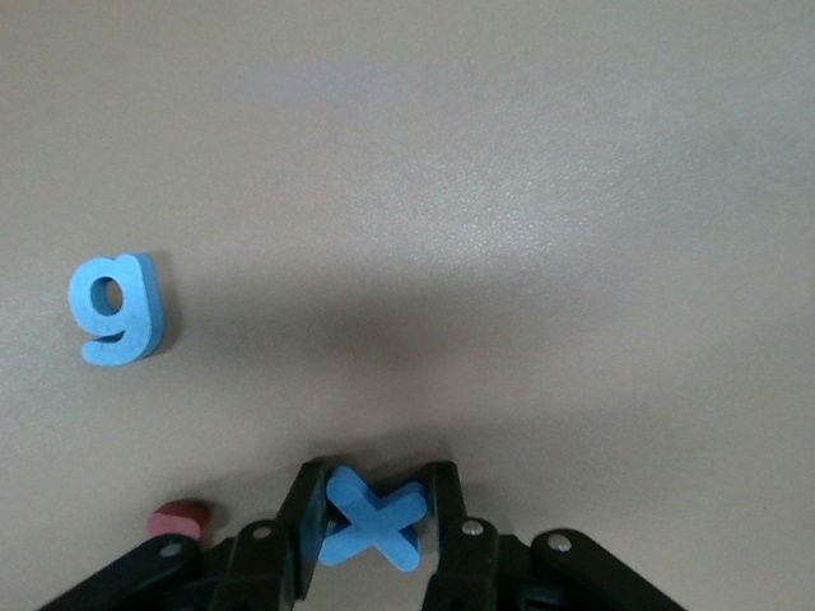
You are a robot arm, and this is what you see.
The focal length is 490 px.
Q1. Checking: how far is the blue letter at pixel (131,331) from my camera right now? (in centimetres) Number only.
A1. 14.6

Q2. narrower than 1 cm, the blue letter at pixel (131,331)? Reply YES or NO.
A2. NO

